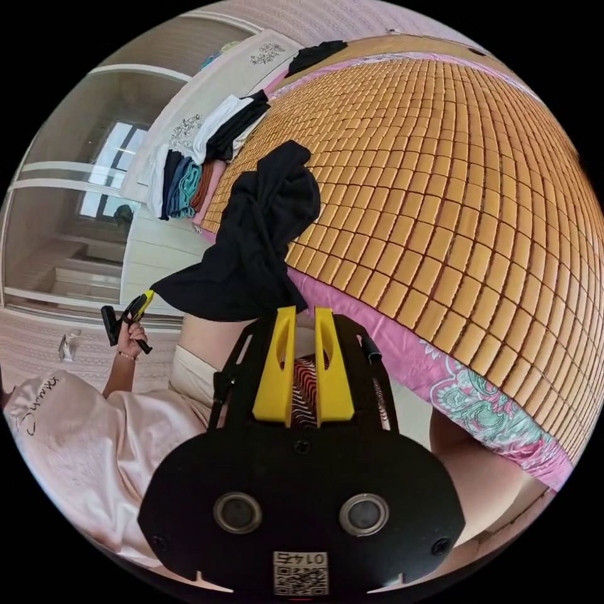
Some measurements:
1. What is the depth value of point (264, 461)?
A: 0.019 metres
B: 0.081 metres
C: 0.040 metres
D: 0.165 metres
C
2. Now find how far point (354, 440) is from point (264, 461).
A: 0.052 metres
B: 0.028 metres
B
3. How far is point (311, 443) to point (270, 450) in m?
0.012 metres
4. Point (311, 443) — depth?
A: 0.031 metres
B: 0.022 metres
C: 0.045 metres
C
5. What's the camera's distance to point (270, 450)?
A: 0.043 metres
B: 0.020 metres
A
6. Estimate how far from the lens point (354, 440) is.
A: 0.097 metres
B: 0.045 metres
B
